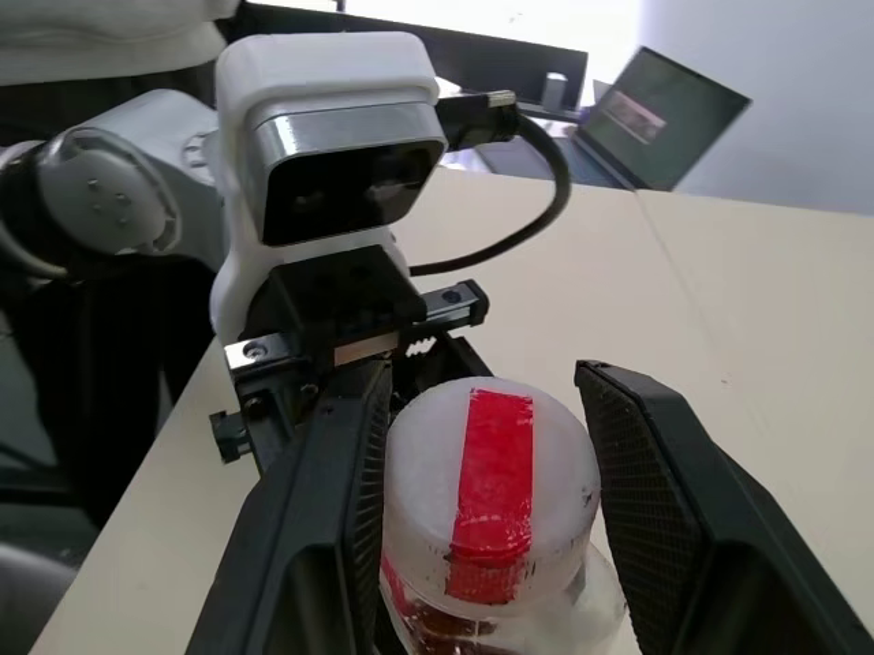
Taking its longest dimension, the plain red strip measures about 3.4 centimetres.
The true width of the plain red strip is 1.1 centimetres.
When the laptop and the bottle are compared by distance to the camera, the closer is the bottle.
